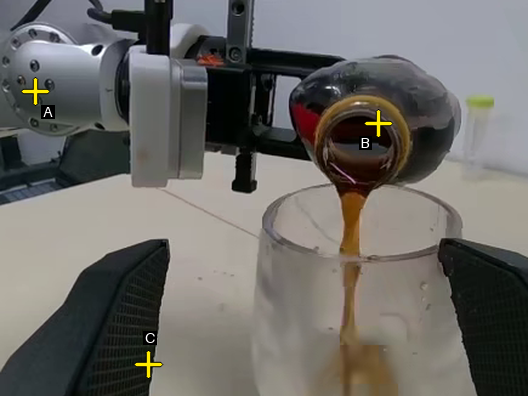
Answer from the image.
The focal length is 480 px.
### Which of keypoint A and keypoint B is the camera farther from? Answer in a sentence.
The farther one is keypoint A.

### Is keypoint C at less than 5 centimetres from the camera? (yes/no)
No.

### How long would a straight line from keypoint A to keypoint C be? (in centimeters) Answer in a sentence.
They're about 19.8 centimetres apart.

